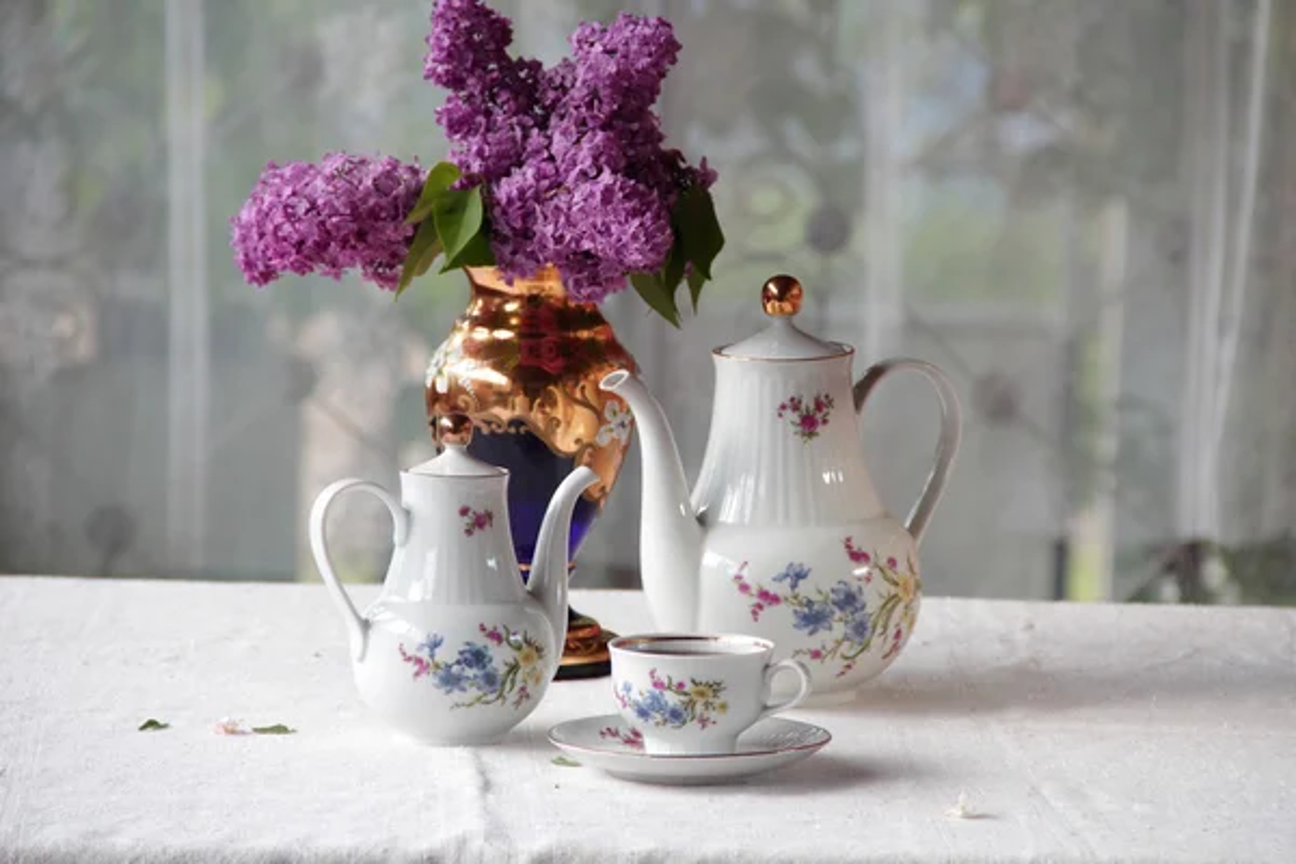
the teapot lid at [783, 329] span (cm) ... 7
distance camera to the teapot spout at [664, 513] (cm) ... 141
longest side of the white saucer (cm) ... 13
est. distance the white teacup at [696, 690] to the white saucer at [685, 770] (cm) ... 4
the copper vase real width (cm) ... 11
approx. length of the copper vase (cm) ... 23
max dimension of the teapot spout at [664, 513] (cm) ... 13
